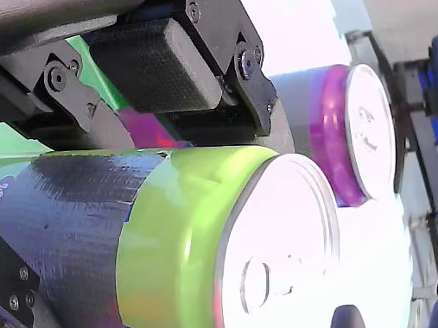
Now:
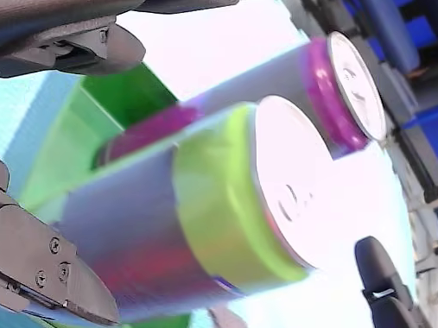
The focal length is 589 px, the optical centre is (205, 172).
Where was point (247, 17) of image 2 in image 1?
[302, 45]
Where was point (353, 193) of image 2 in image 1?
[358, 261]
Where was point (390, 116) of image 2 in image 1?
[431, 199]
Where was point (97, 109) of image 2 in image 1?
[93, 81]
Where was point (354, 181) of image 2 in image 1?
[363, 249]
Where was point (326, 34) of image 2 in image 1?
[392, 100]
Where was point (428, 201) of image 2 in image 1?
out of view
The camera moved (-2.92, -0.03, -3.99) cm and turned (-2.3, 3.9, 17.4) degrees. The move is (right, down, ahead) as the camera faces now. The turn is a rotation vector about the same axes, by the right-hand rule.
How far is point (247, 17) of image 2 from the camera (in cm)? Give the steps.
Match in image 1: (302, 45)
Lens distortion: too large to triangulate
Depth by eye ≈ 55.5 cm
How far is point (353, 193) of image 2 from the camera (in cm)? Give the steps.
Match in image 1: (358, 261)
Lens distortion: too large to triangulate
Depth by eye ≈ 62.9 cm
